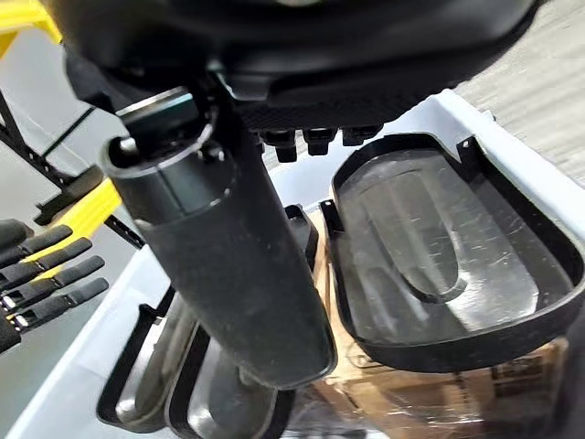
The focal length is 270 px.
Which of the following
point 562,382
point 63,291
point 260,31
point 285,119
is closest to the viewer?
point 260,31

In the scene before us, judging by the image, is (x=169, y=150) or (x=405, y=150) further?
(x=405, y=150)

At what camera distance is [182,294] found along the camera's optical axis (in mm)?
73

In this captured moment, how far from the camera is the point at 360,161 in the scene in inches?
13.94

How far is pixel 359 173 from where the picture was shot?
1.112 feet

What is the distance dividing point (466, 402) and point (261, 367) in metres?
0.159

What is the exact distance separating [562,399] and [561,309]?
2.96 inches

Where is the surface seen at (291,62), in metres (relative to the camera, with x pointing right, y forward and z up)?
(0.000, 0.052, 0.031)

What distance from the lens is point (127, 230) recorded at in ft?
2.376

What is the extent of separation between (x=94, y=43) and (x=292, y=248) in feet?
0.197

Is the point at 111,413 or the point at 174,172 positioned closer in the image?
the point at 174,172

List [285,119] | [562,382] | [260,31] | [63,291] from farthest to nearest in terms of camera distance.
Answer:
[63,291], [562,382], [285,119], [260,31]

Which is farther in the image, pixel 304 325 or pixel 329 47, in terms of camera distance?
pixel 304 325

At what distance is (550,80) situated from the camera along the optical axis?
1039 mm

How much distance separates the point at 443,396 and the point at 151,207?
20.2 centimetres

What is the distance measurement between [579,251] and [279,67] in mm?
175

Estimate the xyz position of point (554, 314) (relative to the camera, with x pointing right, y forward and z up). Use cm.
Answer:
(11.7, 12.1, -3.8)

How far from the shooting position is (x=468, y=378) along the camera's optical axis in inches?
6.34

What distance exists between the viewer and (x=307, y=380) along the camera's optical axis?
9.4 cm

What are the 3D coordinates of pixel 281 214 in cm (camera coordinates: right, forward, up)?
(-0.2, 7.6, 0.4)

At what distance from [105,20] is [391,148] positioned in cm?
34.2

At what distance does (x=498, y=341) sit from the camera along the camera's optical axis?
0.420 feet

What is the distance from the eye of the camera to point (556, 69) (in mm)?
1062
